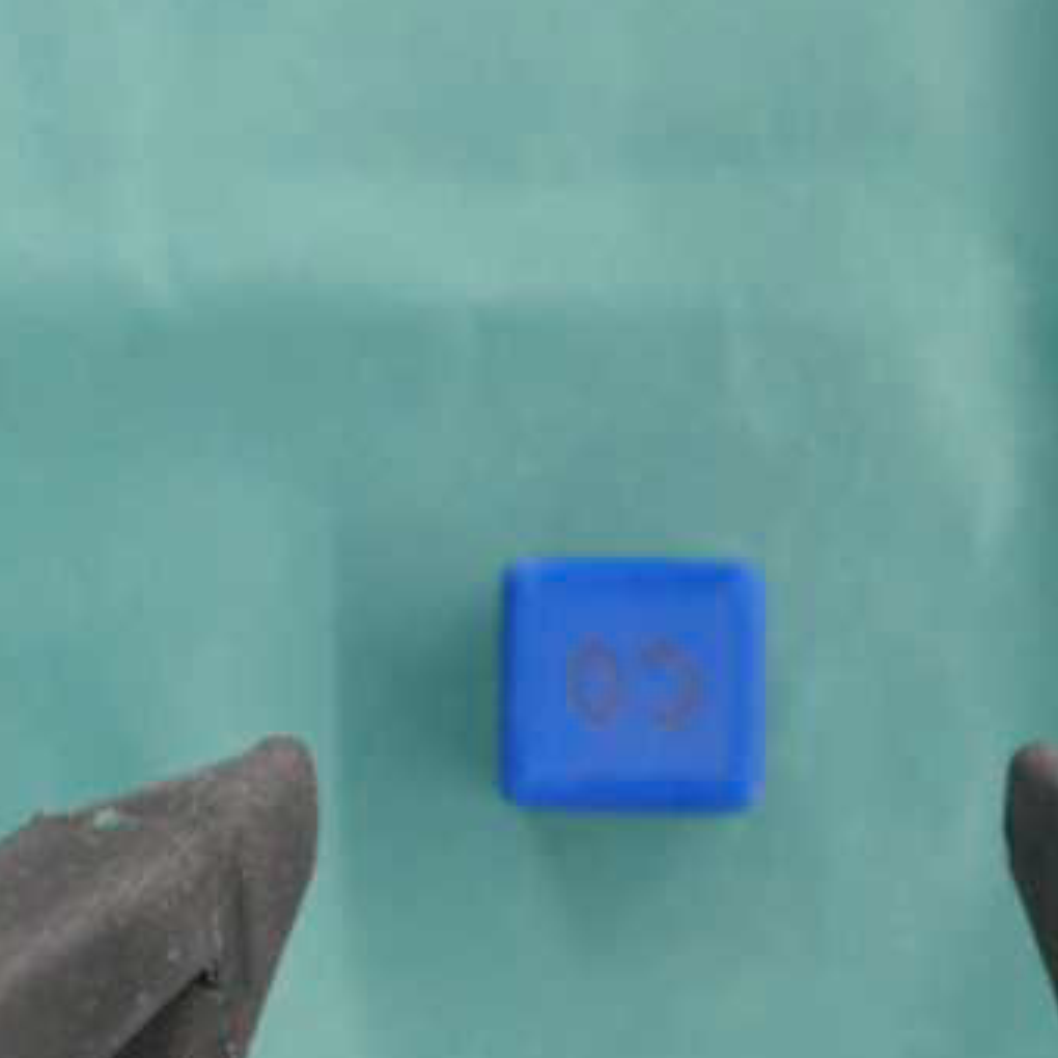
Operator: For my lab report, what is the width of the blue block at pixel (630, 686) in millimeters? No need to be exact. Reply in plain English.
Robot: Just about 40 mm.
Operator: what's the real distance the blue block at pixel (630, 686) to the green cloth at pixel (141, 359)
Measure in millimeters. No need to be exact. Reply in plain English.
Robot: approx 110 mm
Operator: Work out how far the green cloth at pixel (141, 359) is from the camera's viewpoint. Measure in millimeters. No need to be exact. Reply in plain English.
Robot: 342 mm or so.
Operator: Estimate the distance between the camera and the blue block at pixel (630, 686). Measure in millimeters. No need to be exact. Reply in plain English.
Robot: The depth is 301 mm.
